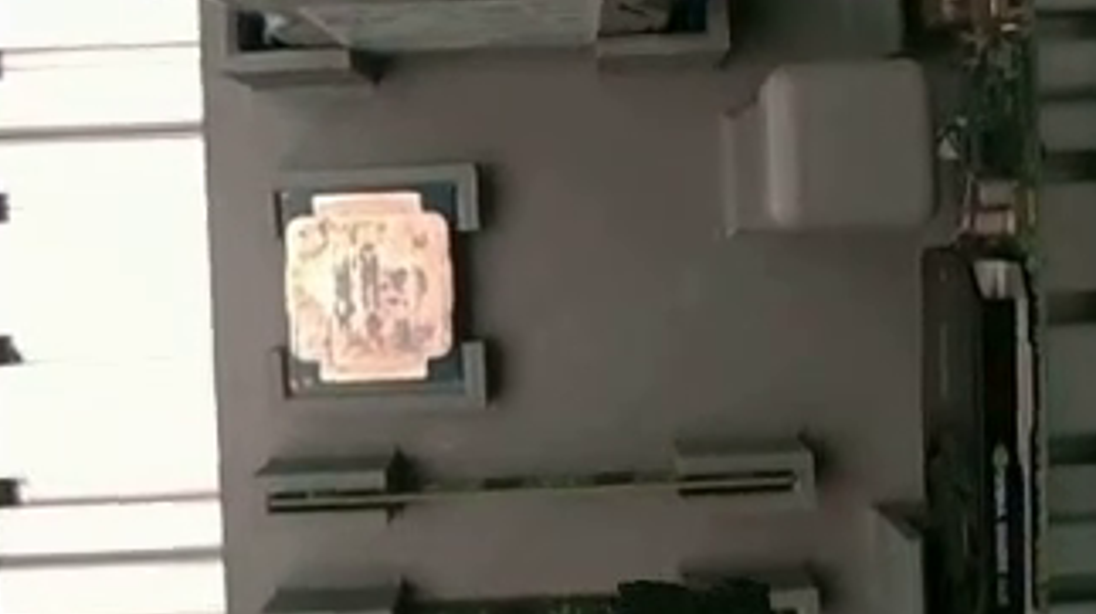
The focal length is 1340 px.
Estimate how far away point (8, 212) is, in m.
0.376
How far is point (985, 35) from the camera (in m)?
0.309
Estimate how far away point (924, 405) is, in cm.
33.9
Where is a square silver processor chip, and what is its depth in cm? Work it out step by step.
Location: (371, 276)
Opposite edges: (368, 195), (368, 381)
Span in the image = 381 − 195 = 186 px
True span ≈ 4.9 cm
Depth = focal length × true span ÷ span in the image = 1340 × 4.9 ÷ 186 = 35.3 cm
